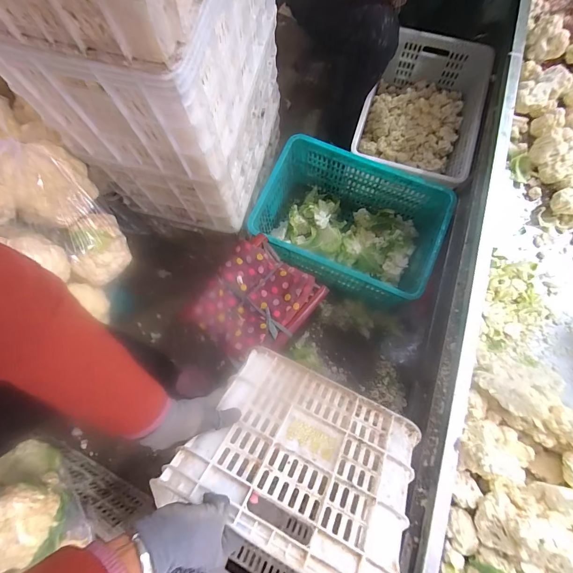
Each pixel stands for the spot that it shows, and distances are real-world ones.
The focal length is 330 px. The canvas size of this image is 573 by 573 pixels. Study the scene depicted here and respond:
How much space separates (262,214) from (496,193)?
613 mm

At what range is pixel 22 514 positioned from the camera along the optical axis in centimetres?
59.1

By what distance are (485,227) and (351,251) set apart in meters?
0.41

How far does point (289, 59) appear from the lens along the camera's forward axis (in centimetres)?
137.9

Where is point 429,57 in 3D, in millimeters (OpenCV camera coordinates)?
(506, -812, 1164)

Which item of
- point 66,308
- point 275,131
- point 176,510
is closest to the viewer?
point 66,308

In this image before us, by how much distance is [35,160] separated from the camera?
2.043 feet

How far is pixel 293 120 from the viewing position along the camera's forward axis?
1.32 metres

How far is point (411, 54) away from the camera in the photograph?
3.803 feet

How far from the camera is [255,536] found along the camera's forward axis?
1.320 feet

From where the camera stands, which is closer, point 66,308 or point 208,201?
point 66,308

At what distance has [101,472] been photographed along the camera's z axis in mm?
994

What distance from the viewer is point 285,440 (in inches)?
19.66

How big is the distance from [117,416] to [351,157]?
0.88 metres

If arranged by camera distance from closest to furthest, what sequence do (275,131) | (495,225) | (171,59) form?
(171,59) < (495,225) < (275,131)

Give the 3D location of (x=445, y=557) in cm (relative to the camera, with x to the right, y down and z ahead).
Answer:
(28.9, 49.3, 59.7)

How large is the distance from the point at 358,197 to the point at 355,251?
0.20 meters

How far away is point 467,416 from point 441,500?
0.16 metres

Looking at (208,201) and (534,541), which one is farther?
(208,201)

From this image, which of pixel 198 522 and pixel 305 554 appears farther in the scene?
pixel 305 554

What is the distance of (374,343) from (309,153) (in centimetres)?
64.5

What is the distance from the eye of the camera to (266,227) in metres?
1.06

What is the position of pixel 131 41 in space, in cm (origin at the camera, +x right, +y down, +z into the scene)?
(-19.3, -30.5, 40.9)
